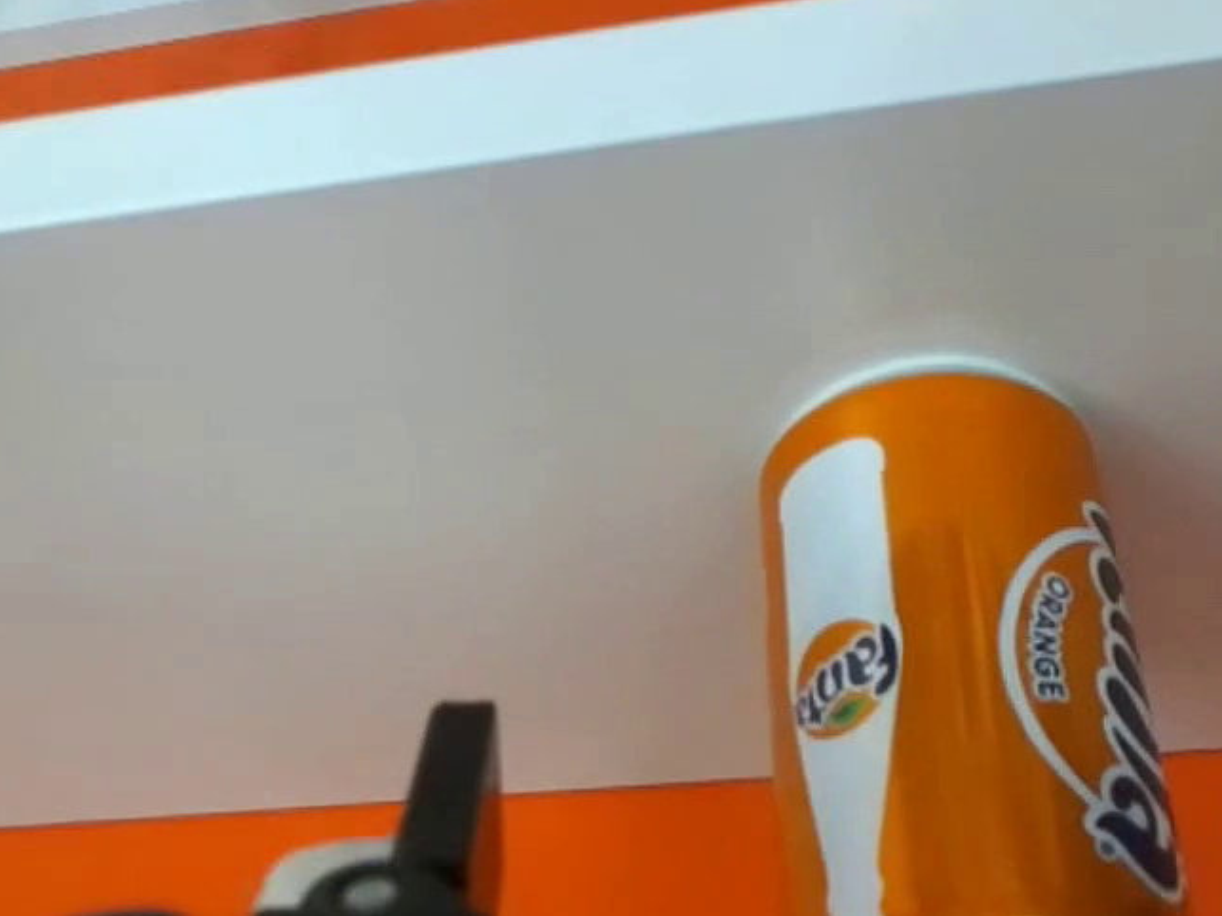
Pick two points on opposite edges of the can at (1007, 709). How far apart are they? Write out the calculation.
True size ≈ 5.2 cm
Edges: (772, 736), (1146, 694)
Size in the image = √((1146 − 772)² + (736 − 694)²) = 376 px
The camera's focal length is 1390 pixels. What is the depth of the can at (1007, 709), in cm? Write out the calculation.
Distance = focal length × true size / size in the image = 1390 × 5.2 / 376 = 19.2 cm
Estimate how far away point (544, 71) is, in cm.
20.1
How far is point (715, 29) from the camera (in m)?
0.199
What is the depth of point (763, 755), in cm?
34.4
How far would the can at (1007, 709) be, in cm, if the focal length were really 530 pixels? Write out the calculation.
Distance = focal length × true size / size in the image = 530 × 5.2 / 376 = 7.3 cm
